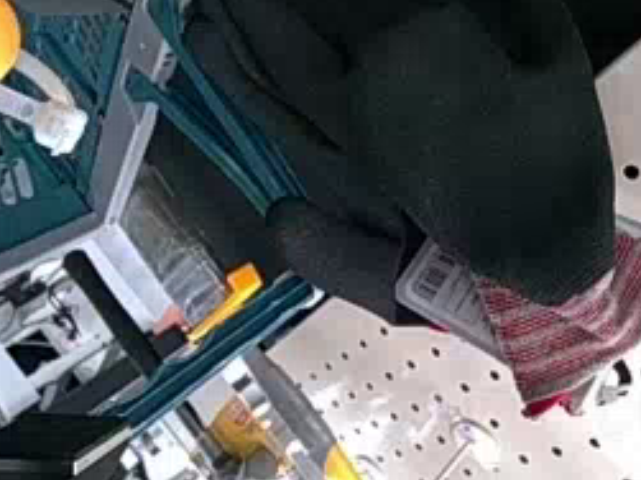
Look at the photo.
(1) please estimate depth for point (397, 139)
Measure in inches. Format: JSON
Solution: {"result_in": 7.4}
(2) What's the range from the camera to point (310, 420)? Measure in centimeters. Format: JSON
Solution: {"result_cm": 32.4}
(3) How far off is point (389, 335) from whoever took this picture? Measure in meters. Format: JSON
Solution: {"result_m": 0.377}
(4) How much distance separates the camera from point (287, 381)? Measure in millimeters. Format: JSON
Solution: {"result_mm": 332}
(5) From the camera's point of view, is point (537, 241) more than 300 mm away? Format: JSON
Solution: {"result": false}
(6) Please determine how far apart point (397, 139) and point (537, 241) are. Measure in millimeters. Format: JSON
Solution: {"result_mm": 60}
